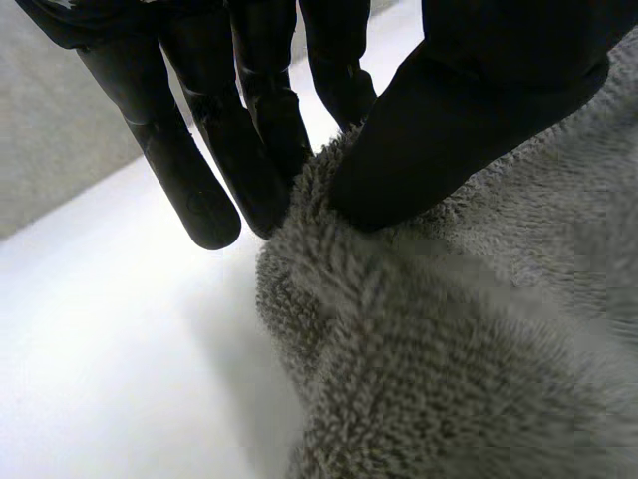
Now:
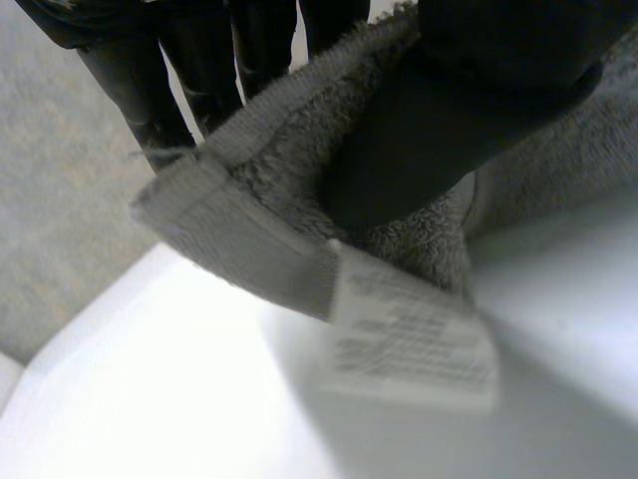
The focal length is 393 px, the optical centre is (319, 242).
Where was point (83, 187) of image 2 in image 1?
out of view
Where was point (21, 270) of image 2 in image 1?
out of view
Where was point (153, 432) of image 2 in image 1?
out of view
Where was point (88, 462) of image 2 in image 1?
out of view
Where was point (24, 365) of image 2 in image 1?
out of view
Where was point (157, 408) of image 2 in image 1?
out of view
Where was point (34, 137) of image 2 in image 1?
out of view
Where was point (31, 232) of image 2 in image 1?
out of view
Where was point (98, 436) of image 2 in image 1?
out of view
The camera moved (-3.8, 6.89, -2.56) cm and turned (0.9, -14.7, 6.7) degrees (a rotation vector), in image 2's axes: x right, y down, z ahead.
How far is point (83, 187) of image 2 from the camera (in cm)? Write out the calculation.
In image 1: out of view, so can't triangulate
Depth by eye: about 55.6 cm
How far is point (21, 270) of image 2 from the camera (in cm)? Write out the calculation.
In image 1: out of view, so can't triangulate
Depth by eye: about 55.1 cm
